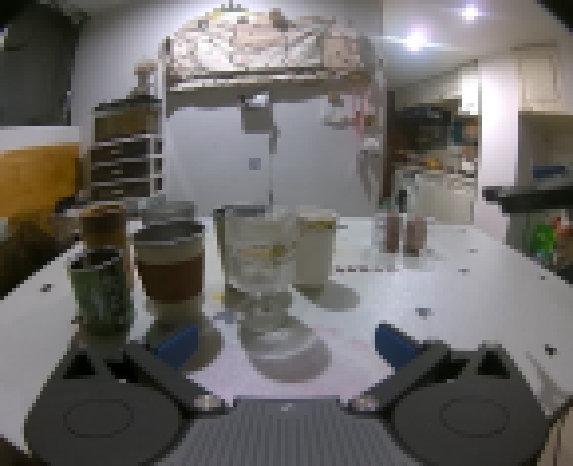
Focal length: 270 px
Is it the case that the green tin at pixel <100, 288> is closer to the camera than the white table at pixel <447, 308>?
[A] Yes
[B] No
A
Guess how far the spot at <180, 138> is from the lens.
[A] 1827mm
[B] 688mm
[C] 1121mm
C
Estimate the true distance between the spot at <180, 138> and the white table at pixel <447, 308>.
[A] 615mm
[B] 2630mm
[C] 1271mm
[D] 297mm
C
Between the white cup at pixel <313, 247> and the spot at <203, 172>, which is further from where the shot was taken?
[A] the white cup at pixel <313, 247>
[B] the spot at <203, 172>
B
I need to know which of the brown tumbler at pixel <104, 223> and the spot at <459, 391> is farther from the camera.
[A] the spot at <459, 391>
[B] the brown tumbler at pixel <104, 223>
B
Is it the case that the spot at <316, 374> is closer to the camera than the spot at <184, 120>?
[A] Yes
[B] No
A
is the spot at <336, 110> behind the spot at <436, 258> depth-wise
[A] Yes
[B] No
A
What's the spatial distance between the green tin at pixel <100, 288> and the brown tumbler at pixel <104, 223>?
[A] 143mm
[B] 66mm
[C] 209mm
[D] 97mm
D
